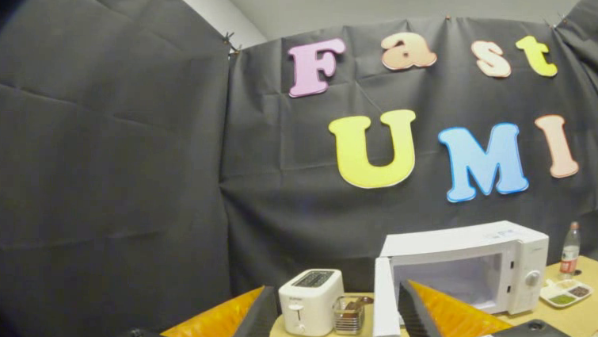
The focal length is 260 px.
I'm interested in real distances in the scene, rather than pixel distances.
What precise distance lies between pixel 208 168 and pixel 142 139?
0.34m

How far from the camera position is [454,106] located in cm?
88.6

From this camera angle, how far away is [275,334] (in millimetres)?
592

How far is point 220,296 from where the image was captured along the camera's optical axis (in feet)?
2.88

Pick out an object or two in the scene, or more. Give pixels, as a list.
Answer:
- small clear container (348, 315)

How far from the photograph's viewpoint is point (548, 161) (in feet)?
2.24

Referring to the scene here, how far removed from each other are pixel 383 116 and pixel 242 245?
85.9 centimetres

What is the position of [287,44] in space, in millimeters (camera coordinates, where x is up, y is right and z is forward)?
(779, -87, 1251)

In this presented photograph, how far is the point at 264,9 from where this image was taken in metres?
2.31

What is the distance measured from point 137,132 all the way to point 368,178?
33.86 inches

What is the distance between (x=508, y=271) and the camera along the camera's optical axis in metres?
0.40

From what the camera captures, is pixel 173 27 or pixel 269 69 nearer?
pixel 173 27

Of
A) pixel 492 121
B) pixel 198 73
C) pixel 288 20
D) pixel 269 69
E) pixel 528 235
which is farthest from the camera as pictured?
pixel 288 20

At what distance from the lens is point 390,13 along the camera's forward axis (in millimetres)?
2122

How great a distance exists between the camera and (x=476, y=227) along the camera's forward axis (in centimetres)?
64.9

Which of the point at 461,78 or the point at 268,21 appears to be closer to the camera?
the point at 461,78

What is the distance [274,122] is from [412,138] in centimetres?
60.2

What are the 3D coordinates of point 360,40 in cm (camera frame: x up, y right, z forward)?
(74.6, 29.4, 112.0)
